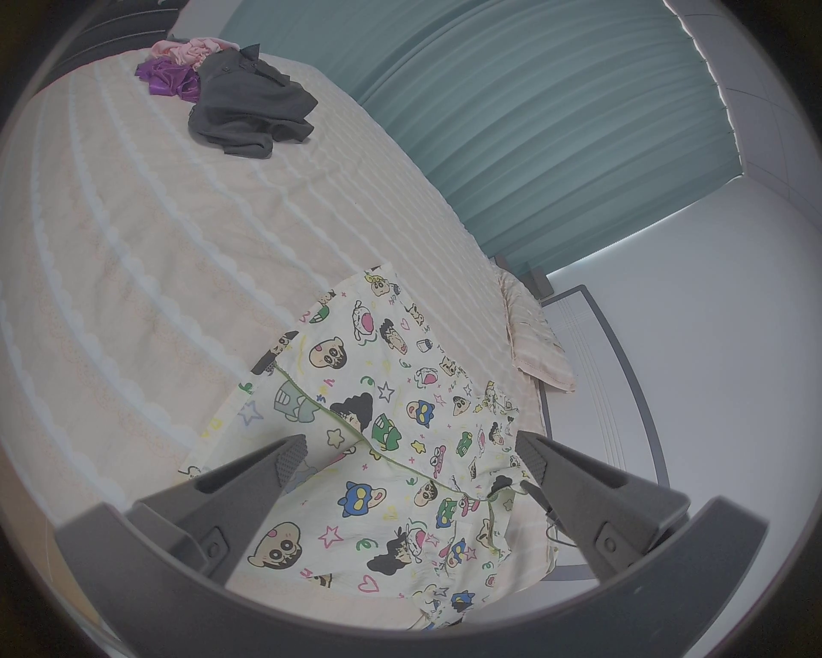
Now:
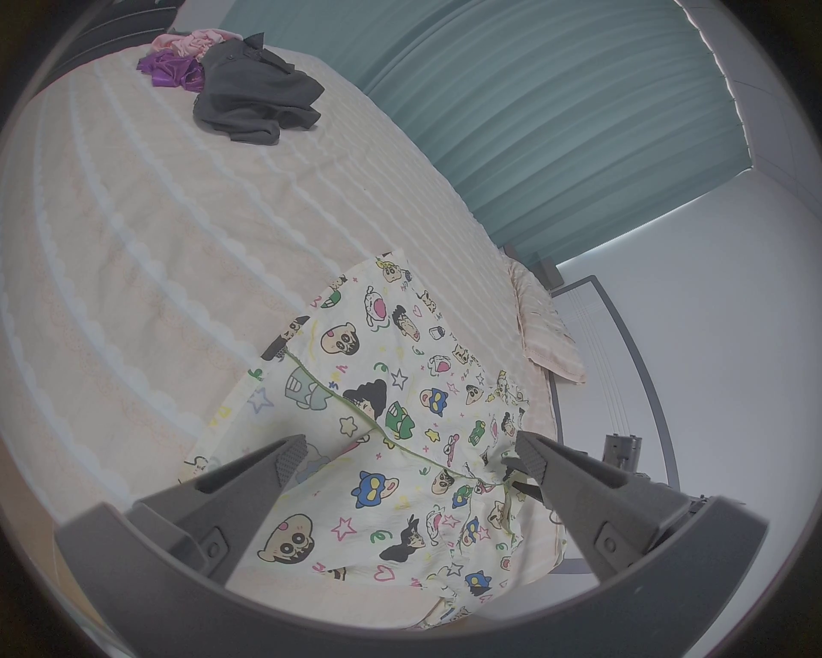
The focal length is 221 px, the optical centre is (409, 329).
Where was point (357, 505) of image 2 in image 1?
[344, 514]
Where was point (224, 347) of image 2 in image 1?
[215, 361]
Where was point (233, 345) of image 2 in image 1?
[224, 360]
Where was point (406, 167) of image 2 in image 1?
[398, 179]
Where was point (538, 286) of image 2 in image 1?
[528, 296]
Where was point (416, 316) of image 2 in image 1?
[404, 329]
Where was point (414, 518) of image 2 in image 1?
[401, 531]
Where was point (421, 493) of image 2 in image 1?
[408, 503]
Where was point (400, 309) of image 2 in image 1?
[387, 322]
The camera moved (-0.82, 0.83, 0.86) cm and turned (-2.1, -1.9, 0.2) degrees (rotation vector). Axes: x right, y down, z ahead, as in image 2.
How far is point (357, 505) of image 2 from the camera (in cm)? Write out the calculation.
Same point in image 1: (344, 514)
Lens distortion: too large to triangulate
Depth by eye ≈ 17.4 cm
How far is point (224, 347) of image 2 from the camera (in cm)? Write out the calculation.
Same point in image 1: (215, 361)
Lens distortion: too large to triangulate
Depth by eye ≈ 15.7 cm
